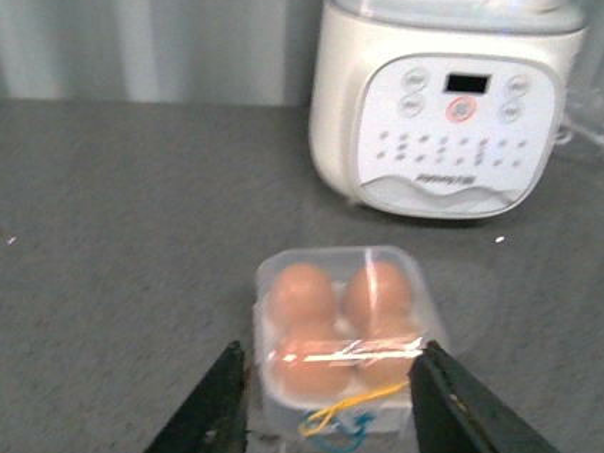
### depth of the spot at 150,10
65.1 cm

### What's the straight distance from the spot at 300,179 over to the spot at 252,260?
14.2 cm

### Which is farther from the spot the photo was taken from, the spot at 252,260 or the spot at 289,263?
the spot at 252,260

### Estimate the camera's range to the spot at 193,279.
42.3 cm

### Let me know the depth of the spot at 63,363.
34.6 cm

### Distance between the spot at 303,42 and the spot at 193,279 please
36.8 cm

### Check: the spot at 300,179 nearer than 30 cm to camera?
no

